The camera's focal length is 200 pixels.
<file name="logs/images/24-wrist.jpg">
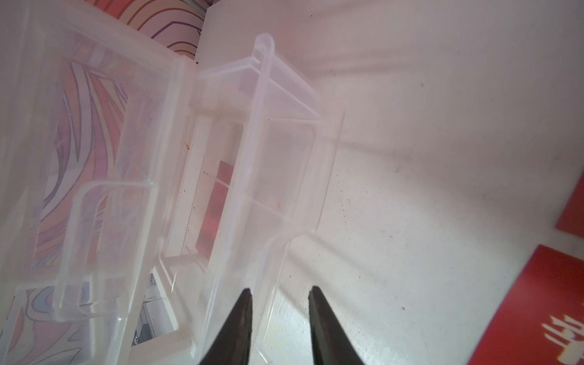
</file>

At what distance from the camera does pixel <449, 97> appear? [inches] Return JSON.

{"value_in": 5.8}

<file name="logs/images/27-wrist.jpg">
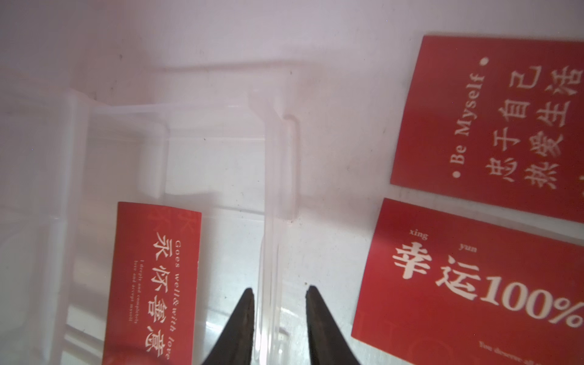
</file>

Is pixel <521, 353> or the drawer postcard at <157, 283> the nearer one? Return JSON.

{"value": "pixel <521, 353>"}

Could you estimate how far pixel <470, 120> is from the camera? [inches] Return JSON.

{"value_in": 5.2}

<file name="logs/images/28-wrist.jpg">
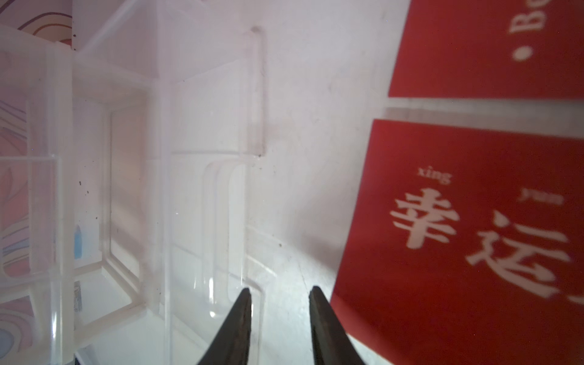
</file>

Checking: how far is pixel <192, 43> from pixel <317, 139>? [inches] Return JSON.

{"value_in": 5.6}

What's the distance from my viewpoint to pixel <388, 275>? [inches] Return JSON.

{"value_in": 3.6}

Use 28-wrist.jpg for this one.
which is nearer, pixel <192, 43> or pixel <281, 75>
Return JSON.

{"value": "pixel <281, 75>"}

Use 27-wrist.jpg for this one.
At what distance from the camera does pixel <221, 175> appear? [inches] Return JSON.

{"value_in": 7.0}

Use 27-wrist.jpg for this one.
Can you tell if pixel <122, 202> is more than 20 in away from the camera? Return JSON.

{"value": false}

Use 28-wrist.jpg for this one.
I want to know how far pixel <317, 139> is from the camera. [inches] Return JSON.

{"value_in": 4.3}

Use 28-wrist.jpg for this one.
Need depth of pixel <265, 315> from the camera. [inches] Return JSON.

{"value_in": 5.3}

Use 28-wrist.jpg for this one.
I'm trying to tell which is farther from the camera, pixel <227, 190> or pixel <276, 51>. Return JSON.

{"value": "pixel <227, 190>"}

